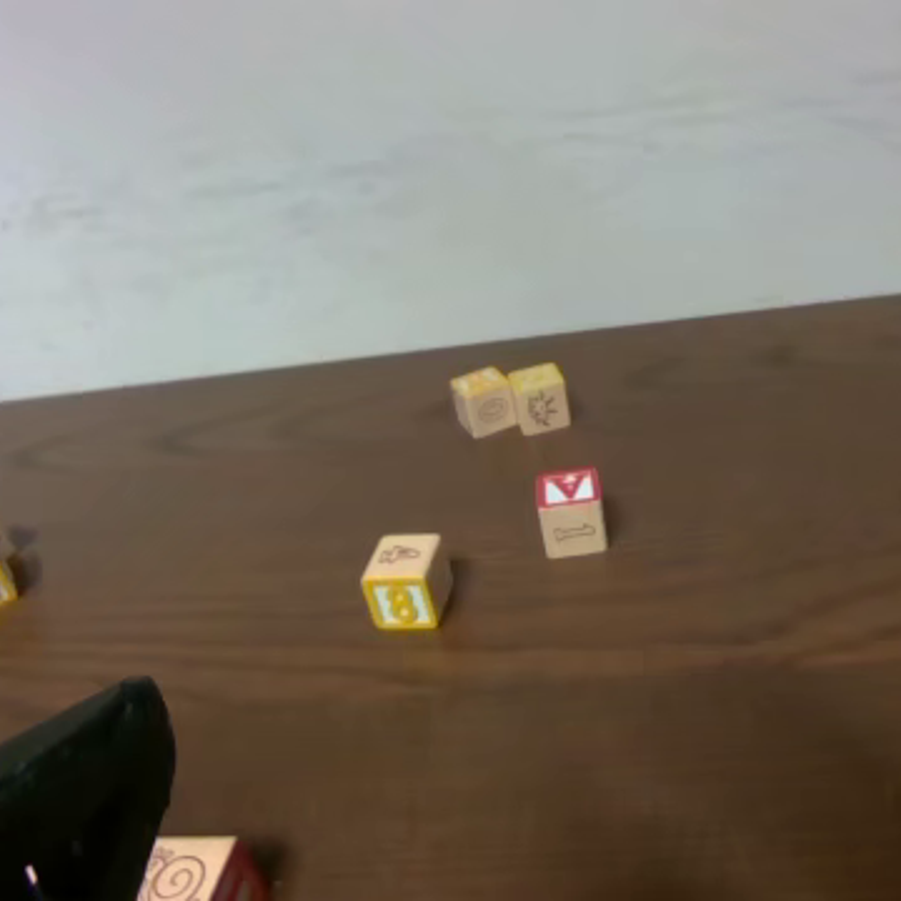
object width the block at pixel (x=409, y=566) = 0.039 m
